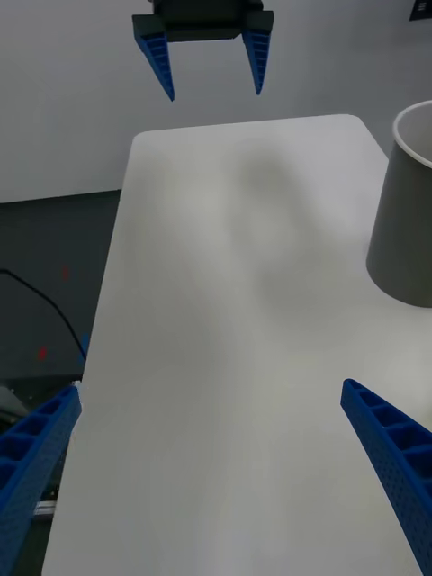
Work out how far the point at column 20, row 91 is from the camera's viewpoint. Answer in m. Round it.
Around 1.62 m.
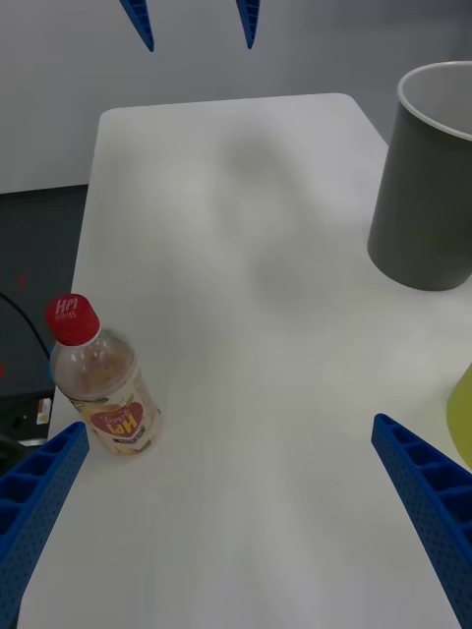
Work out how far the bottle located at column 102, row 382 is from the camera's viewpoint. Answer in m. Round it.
Around 0.29 m.
